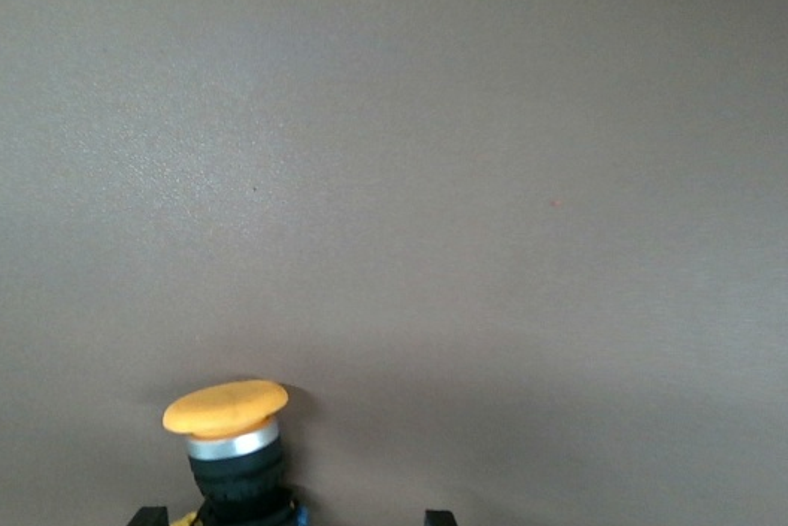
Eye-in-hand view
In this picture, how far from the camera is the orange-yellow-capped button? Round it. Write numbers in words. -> seventeen centimetres
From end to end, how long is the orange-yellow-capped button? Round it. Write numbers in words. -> four centimetres
